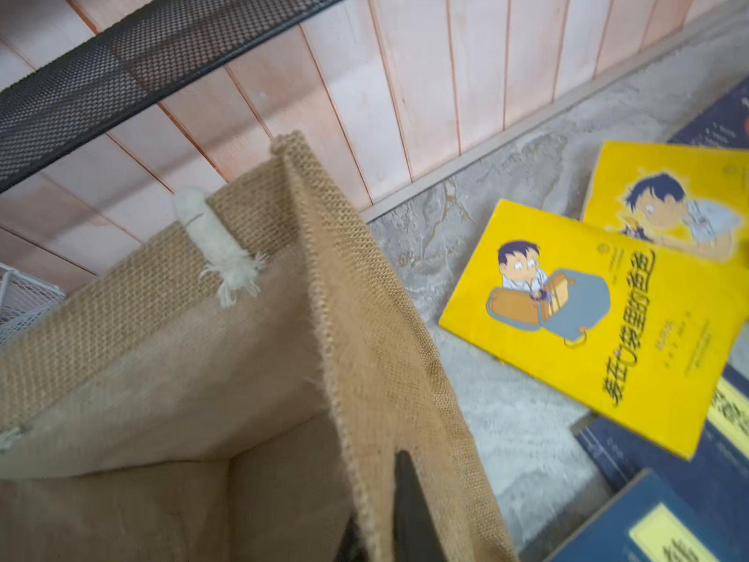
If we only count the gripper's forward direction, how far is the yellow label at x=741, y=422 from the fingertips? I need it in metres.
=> 0.105 metres along the approach axis.
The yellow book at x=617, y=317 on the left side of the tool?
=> No
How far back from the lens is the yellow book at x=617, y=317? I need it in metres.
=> 0.269 metres.
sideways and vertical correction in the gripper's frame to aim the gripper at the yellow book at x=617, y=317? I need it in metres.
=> The sideways and vertical offset from the gripper's axis to the yellow book at x=617, y=317 is 0.195 metres to the right and 0.055 metres down.
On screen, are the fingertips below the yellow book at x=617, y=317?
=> Yes.
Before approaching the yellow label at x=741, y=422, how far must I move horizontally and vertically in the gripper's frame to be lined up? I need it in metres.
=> The gripper should go 0.265 metres to the right and 0.103 metres down.
